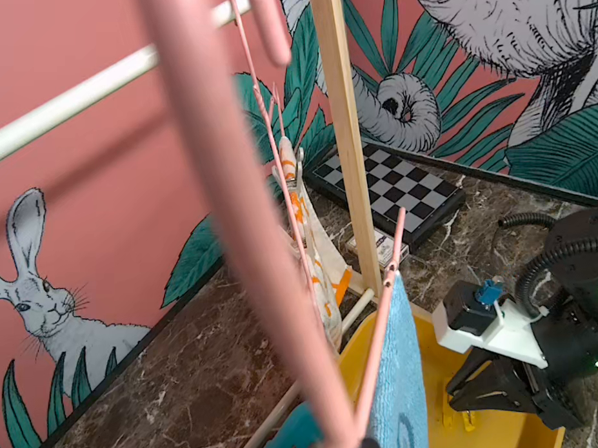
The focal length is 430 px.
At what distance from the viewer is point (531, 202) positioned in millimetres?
710

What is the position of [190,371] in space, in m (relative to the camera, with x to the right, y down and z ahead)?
(-0.158, 0.204, 0.663)

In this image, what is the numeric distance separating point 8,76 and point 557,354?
63.2cm

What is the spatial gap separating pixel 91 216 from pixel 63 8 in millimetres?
254

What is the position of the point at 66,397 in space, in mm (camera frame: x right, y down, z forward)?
(-342, 240, 680)

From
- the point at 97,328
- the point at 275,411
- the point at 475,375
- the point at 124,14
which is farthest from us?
the point at 97,328

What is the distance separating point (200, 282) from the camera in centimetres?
81.5

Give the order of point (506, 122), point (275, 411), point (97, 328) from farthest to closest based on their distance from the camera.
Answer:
point (506, 122) > point (97, 328) > point (275, 411)

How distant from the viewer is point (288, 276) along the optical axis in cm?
6.4

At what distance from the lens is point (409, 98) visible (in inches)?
34.81

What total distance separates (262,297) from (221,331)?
659 mm

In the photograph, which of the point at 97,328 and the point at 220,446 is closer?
the point at 220,446

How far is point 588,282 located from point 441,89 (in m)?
0.616

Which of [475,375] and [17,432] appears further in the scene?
[17,432]

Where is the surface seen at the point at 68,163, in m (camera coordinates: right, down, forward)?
(-0.300, -0.076, 0.597)

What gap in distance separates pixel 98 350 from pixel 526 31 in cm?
81.5

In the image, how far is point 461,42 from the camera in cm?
73.6

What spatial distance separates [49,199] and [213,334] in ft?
0.955

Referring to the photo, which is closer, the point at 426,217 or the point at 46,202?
the point at 46,202

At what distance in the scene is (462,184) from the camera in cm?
78.2

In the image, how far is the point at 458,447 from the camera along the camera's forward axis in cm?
49.6

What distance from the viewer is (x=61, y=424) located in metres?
0.676

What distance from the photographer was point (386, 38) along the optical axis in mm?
839
